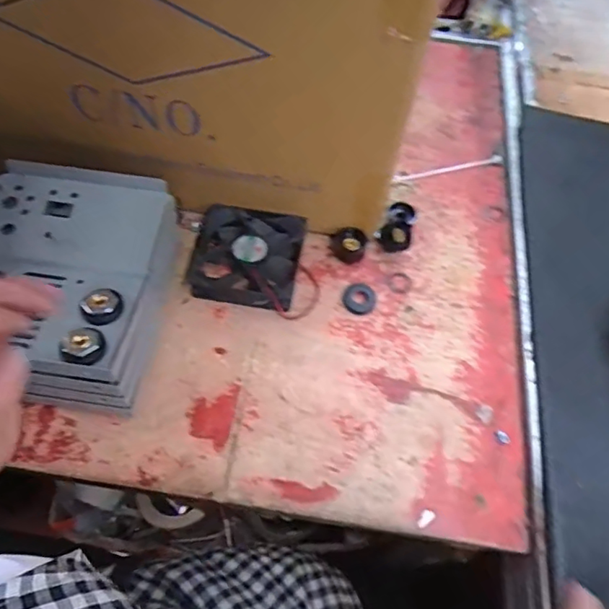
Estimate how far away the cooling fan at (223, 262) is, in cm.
51.7
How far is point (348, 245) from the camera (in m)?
0.521
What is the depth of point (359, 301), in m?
0.512
